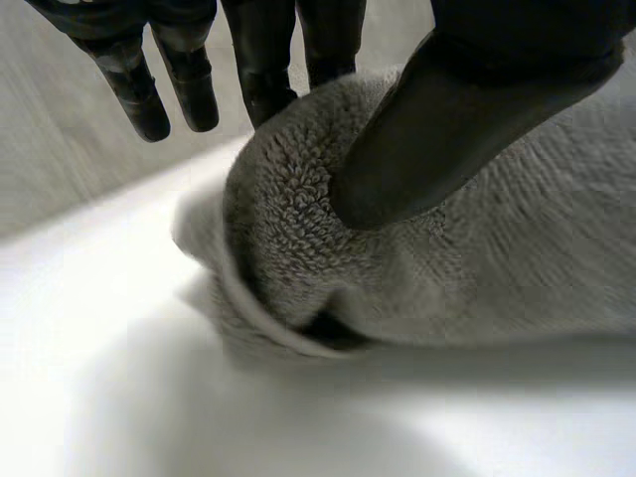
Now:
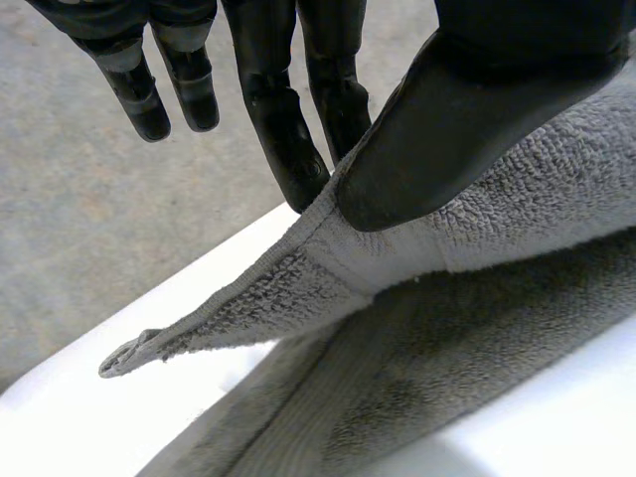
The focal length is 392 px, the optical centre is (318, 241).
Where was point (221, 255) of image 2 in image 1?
out of view
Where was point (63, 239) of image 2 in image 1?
out of view
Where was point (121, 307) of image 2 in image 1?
out of view
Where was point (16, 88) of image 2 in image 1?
out of view
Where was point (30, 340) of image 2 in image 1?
out of view
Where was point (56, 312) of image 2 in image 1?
out of view
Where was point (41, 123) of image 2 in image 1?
out of view
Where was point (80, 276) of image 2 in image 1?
out of view
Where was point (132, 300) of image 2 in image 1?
out of view
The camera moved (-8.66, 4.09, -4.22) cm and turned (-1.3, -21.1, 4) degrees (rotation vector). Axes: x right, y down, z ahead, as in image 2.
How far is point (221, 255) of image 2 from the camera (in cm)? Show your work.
Match in image 1: out of view, so can't triangulate
Estimated depth ~ 61.5 cm
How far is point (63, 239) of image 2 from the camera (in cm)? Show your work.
Match in image 1: out of view, so can't triangulate
Estimated depth ~ 57.1 cm
